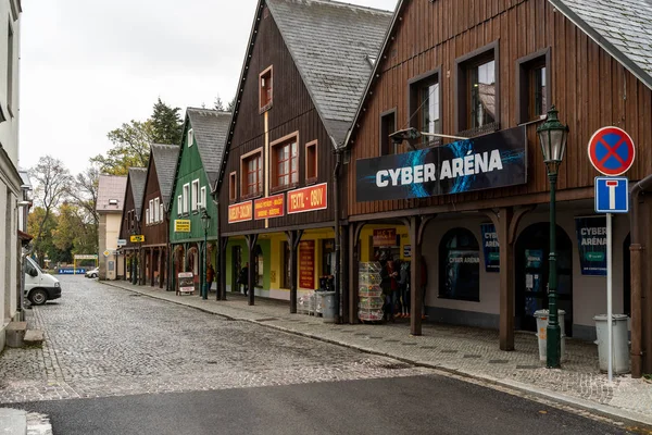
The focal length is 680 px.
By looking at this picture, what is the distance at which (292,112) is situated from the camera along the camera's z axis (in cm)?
2188

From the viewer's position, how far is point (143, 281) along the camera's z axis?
47.4 metres

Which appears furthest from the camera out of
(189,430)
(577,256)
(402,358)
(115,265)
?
(115,265)

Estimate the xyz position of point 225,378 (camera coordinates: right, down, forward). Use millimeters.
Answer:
(-1509, 2423, 10273)

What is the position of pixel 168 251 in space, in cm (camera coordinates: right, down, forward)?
(-910, 198, 3966)

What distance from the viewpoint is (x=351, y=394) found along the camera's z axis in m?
9.05

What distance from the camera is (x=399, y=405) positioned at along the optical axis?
841 cm

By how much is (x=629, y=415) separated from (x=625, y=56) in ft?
16.8

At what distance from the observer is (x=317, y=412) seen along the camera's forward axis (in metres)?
7.98

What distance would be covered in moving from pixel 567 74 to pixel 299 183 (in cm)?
1120

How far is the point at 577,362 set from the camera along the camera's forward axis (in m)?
11.1

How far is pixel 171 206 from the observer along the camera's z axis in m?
40.3

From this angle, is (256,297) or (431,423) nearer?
(431,423)

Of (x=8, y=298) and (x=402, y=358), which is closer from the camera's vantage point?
(x=402, y=358)

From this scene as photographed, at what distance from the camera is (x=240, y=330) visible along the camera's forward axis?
57.2 feet

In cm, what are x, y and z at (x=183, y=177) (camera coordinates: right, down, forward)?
(-788, -219, 3772)

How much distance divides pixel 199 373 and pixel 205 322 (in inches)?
356

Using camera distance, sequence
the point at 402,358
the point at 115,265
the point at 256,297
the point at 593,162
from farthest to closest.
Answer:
the point at 115,265 → the point at 256,297 → the point at 402,358 → the point at 593,162

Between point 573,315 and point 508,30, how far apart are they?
6.09 meters

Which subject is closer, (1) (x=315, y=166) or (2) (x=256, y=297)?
(1) (x=315, y=166)

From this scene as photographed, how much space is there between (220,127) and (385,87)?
69.4ft

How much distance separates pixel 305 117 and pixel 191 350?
9.54 metres

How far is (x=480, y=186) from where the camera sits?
12.6m
